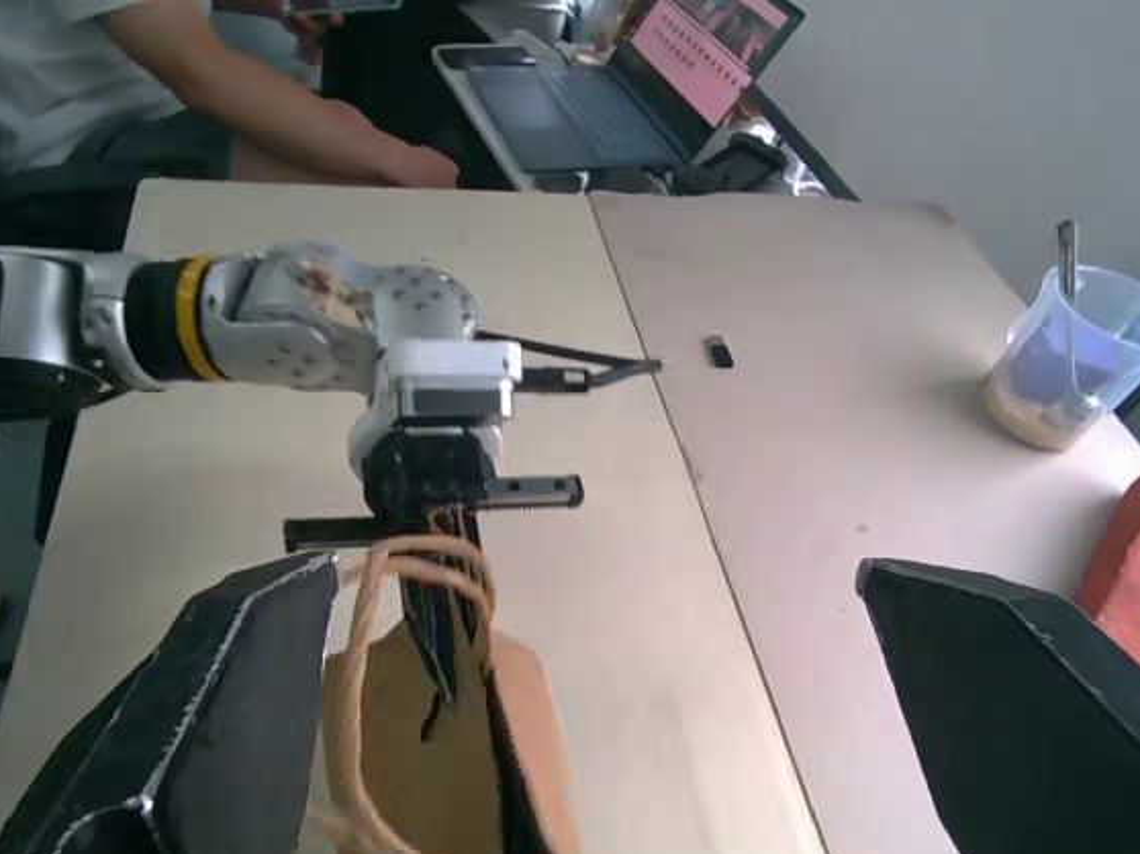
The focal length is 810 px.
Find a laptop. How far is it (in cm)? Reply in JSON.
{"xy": [644, 111], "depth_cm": 112.6}
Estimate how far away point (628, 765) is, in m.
0.402
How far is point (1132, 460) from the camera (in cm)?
61.9
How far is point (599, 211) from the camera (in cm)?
71.7
